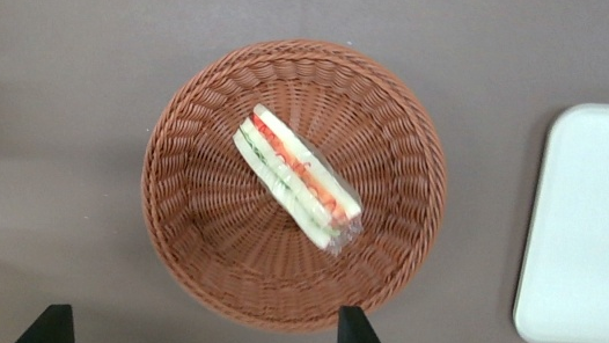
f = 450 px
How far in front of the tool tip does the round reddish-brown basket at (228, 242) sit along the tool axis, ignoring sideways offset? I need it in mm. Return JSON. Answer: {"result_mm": 319}
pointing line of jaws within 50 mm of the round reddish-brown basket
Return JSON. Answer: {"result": false}
